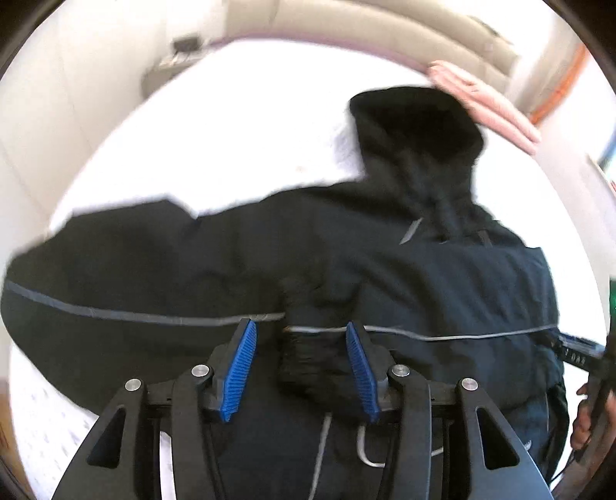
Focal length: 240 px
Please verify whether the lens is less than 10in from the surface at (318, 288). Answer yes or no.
yes

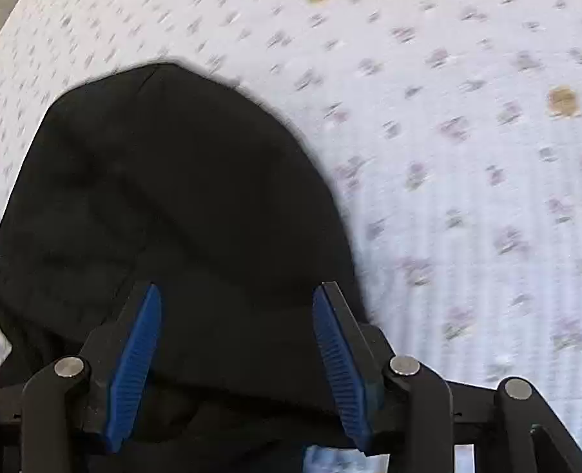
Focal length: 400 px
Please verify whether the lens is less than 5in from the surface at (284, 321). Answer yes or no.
no

